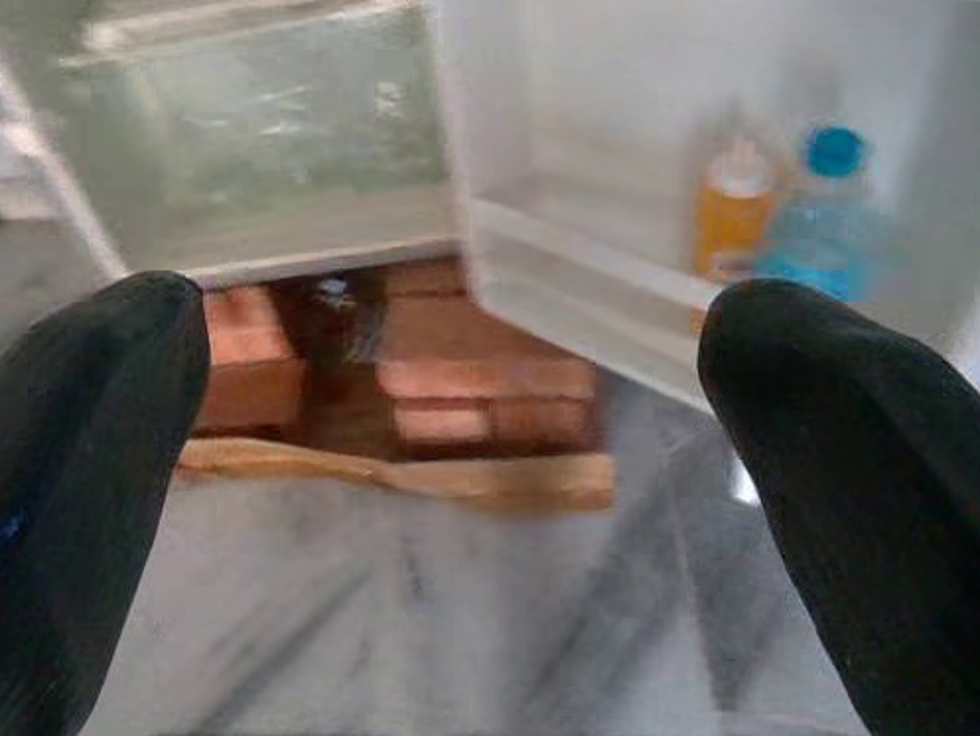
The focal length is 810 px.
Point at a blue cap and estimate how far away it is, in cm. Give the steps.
Position in the image: (833, 156)
Edge pixels: (836, 127), (836, 176)
Size in pixels = 176 - 127 = 49 px
True size: about 2.7 cm
Depth = focal length * true size / size in pixels = 810 * 2.7 / 49 = 44.6 cm
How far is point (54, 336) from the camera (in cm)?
7.5
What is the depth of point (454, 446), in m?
0.856
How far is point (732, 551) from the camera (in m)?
0.788
